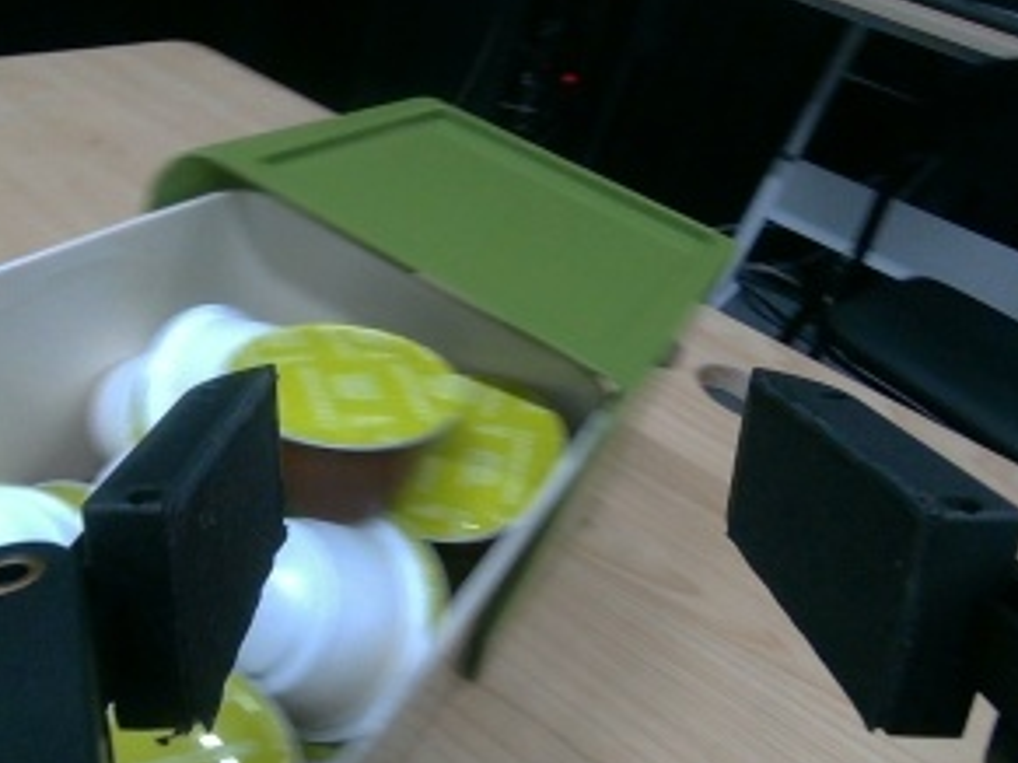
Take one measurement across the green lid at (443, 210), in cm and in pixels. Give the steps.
Real size ≈ 13.9 cm
Endpoints: (256, 137), (689, 306)
Size in the image = sqrt((689 - 256)^2 + (306 - 137)^2) = 465 px
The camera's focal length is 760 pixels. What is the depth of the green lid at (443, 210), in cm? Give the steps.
Depth = focal length * real size / size in the image = 760 * 13.9 / 465 = 22.7 cm
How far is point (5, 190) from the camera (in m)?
0.417
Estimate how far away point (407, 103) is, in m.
0.295
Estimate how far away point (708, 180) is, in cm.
171.7
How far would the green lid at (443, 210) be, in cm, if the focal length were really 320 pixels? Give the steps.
Depth = focal length * real size / size in the image = 320 * 13.9 / 465 = 9.6 cm
